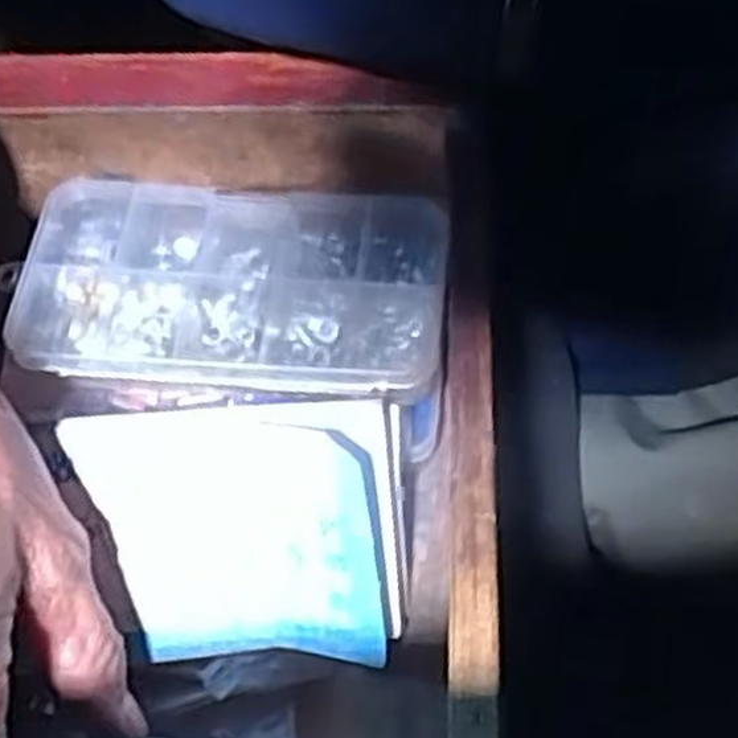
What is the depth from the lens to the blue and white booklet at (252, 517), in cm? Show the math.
Opposite edges: (54, 436), (397, 439)
True span across the line of sight: about 9.8 cm
Span in pixels = sqrt((397 - 54)^2 + (439 - 436)^2) = 343 px
Focal length: about 1030 px
Distance from the camera = focal length * true span / span in pixels = 1030 * 9.8 / 343 = 29.4 cm
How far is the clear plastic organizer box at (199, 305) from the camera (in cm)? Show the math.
Opposite edges: (22, 270), (443, 303)
True span across the line of sight: about 13.2 cm
Span in pixels = sqrt((443 - 22)^2 + (303 - 270)^2) = 422 px
Distance from the camera = focal length * true span / span in pixels = 1030 * 13.2 / 422 = 32.2 cm
